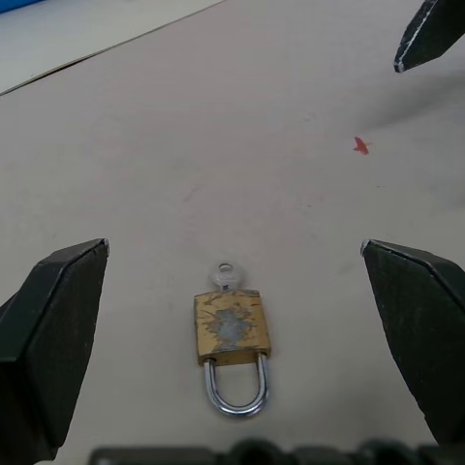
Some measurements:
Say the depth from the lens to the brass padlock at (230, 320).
Maybe 12.4cm.
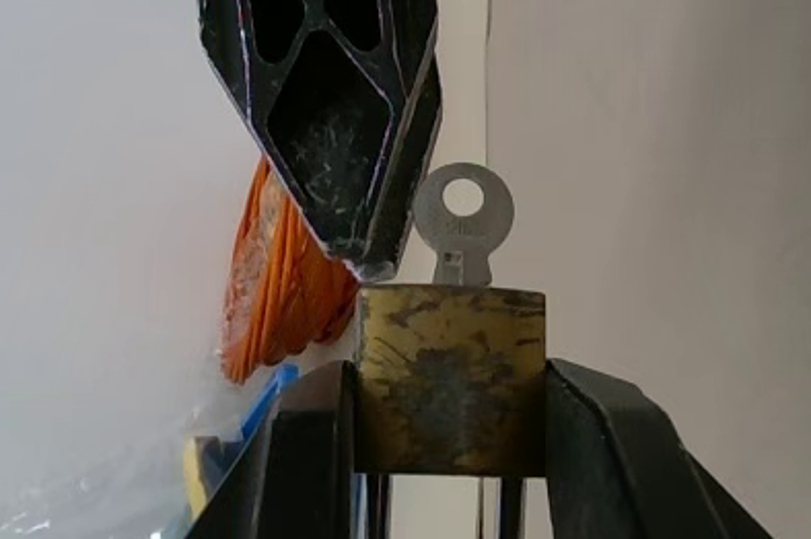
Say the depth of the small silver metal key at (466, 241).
Maybe 10.3cm.
